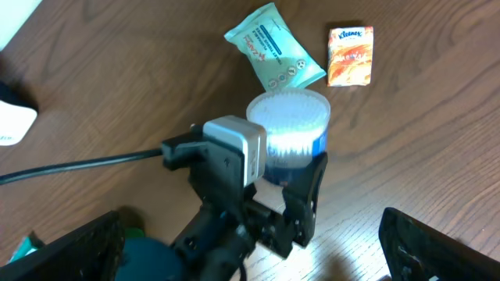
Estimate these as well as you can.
What would a ruler say the packet at (351, 39) is, lengthwise? No need to be exact.
Around 74 millimeters
I'd like the distance from the camera to the packet at (351, 39). No need to be exact.
Around 324 millimeters
How wide should I open the fingers to get around the packet at (351, 39)? No need to be exact.
Around 52 millimeters
